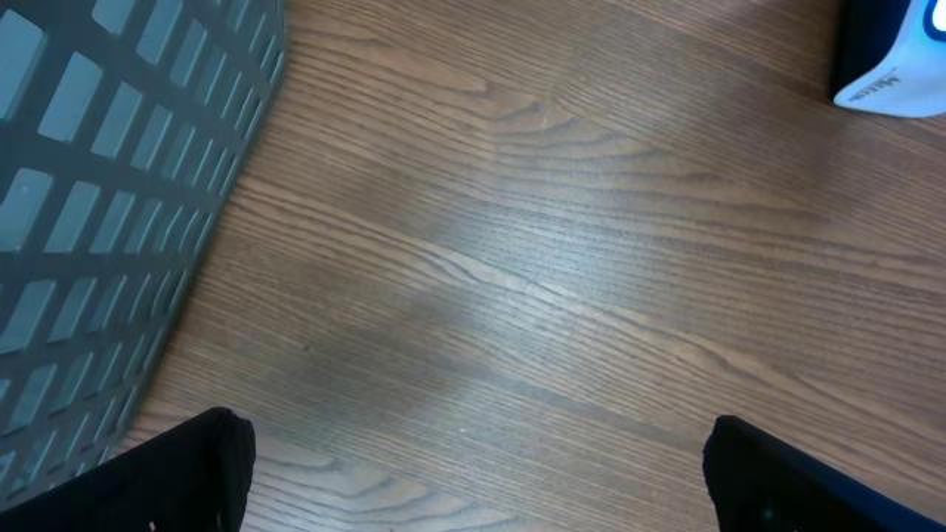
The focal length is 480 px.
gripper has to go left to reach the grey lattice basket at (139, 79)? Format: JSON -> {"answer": true}
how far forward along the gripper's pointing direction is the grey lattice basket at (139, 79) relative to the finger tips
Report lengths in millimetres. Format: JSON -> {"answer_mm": 108}
